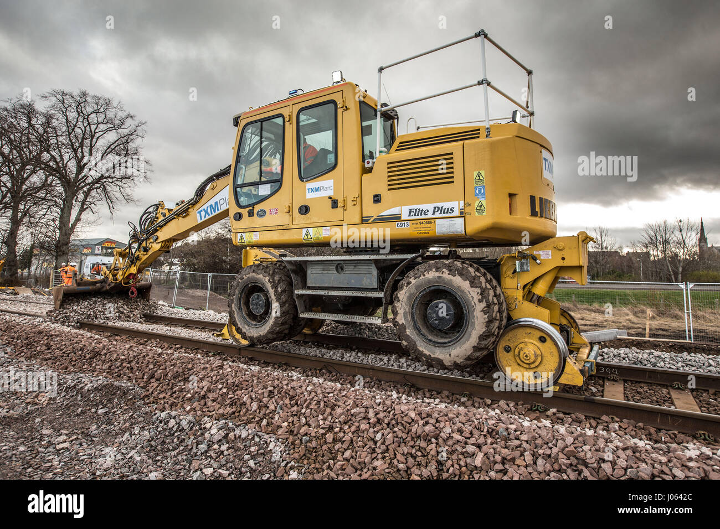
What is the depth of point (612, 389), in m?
4.88
